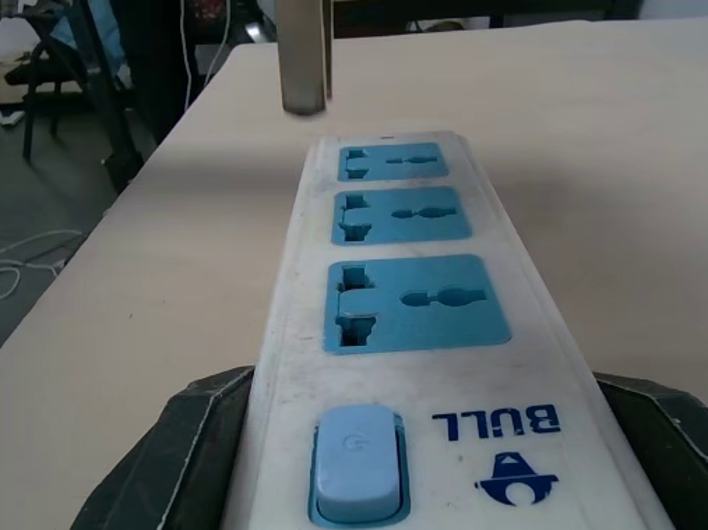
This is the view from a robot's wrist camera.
### Depth to the pale blue switch, please. [mm] No need to be exact.
70

### Depth to the power strip, please. [mm] No need to be exact.
70

### I need the width of the pale blue switch. [mm] No need to be exact.
10

### How far would I have to move to get from the pale blue switch at (x=356, y=453) to the power strip at (x=436, y=473) in a straight line (mm)? No need to be exact.
10

